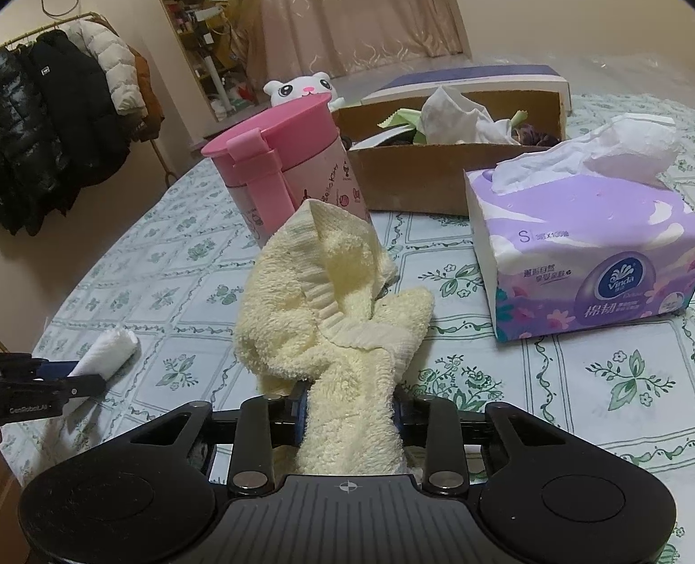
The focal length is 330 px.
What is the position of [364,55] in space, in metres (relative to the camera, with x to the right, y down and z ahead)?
(0.103, -1.420, 1.743)

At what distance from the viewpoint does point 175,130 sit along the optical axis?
1.507 metres

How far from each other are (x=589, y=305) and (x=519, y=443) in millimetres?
114

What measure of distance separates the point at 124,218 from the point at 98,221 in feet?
0.497

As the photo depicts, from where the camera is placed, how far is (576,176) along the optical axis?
0.140 m

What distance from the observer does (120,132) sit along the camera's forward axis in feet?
2.862

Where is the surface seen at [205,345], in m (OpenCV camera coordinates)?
(-0.115, 0.050, 0.250)

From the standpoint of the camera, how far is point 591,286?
0.129 meters

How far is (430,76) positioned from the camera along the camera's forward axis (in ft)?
1.897

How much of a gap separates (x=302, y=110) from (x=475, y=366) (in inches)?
6.67

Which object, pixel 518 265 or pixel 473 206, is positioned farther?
pixel 473 206

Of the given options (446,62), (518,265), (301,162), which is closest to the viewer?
(518,265)

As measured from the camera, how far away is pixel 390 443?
0.298 feet

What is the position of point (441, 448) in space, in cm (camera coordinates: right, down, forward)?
(2.1, 3.7, 6.6)

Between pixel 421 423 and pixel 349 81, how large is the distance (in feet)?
6.126

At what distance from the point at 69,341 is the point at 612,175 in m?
0.595

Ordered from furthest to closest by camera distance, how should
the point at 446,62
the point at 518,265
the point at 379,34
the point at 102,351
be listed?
the point at 379,34, the point at 446,62, the point at 102,351, the point at 518,265

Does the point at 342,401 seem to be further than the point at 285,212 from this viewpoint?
No

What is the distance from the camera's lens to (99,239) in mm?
1164

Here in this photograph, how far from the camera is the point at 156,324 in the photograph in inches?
11.74

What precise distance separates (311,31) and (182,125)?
100.1cm

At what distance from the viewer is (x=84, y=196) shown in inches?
42.01

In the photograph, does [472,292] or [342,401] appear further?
[472,292]
